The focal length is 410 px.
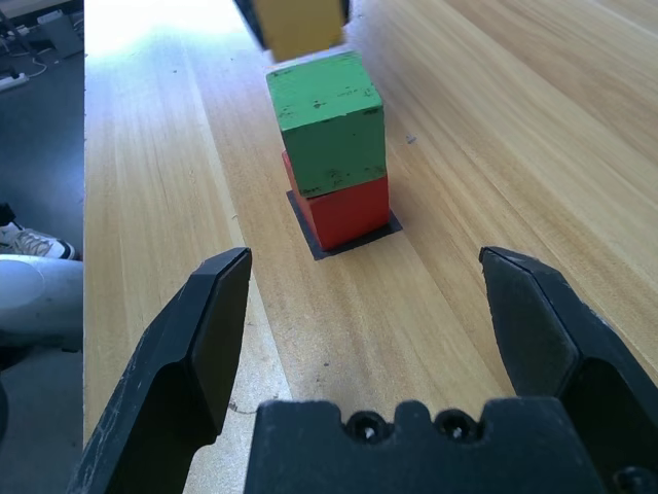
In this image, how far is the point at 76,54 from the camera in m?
2.155

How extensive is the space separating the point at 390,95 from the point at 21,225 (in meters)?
1.568

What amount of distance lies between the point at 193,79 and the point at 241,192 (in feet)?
0.449

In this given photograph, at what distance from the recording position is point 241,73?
317 mm

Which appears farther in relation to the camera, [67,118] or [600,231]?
[67,118]

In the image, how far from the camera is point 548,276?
0.096m

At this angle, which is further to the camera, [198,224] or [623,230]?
[198,224]

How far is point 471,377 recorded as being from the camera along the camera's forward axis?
16.3 cm

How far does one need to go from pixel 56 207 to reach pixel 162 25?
1.329 m

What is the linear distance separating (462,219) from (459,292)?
0.043 m

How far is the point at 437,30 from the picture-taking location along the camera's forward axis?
317 millimetres

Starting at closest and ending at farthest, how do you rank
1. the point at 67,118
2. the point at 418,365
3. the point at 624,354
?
1. the point at 624,354
2. the point at 418,365
3. the point at 67,118

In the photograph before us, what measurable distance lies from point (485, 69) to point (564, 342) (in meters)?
0.254

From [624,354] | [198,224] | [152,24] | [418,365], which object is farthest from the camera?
[152,24]

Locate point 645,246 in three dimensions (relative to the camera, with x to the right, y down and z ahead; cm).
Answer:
(15.1, 0.2, 18.6)

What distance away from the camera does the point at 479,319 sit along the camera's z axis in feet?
0.580

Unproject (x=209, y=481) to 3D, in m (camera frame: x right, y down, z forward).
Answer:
(-0.043, 0.093, 0.155)

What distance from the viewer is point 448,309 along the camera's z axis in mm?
182

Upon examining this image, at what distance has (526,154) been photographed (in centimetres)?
22.9

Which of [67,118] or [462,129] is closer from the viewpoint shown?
[462,129]

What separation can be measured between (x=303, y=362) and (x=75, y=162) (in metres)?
1.740

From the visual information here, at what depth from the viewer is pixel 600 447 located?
0.074 meters

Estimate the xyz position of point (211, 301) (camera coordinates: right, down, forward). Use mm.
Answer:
(-26, 14, 96)
